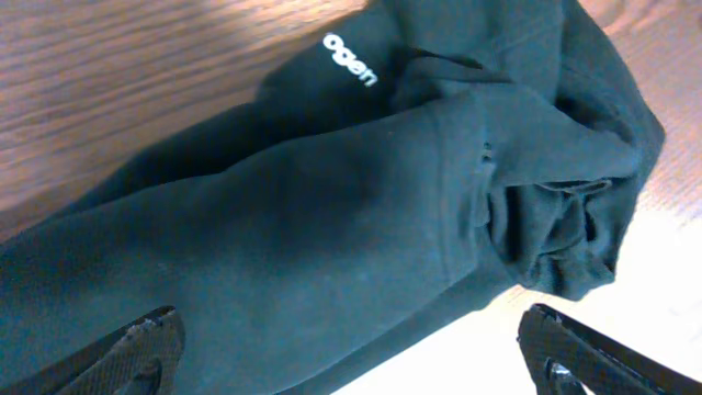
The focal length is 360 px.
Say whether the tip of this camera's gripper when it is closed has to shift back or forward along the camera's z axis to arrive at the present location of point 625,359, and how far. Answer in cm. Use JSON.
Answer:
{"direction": "back", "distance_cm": 2.9}

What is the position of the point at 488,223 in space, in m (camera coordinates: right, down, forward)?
(0.075, 0.014, 0.198)

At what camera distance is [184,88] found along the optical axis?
174mm

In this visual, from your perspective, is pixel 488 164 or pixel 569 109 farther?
pixel 569 109

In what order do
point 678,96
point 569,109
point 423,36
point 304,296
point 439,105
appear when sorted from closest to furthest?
point 304,296, point 439,105, point 423,36, point 569,109, point 678,96

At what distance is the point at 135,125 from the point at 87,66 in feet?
0.11

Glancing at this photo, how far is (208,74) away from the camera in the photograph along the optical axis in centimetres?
17.8

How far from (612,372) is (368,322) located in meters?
0.10

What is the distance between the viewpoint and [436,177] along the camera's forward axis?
0.520 feet

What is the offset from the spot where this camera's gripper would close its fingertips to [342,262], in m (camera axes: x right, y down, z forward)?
(-0.004, -0.007, 0.050)

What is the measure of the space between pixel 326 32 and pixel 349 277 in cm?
13.5

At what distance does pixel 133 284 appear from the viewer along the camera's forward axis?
0.13m

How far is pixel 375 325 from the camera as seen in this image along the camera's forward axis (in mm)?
160

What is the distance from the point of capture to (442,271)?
167mm

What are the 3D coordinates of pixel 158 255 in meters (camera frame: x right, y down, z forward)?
(-0.073, 0.021, 0.132)

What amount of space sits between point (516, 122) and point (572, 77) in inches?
3.08

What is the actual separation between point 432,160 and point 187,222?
10.4cm

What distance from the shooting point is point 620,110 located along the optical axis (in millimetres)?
224

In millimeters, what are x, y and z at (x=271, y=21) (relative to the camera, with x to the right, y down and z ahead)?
(-44, -93, 188)

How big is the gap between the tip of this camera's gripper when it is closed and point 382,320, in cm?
7.0

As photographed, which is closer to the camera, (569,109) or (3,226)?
(3,226)

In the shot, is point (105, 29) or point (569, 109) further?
point (569, 109)

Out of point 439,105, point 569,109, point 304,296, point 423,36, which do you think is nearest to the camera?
point 304,296

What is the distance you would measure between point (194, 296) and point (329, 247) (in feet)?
0.18

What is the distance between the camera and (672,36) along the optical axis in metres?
0.29

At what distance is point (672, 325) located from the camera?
289 millimetres

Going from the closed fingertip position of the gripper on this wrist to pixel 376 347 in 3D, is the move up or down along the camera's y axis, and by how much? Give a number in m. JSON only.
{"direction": "down", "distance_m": 0.048}
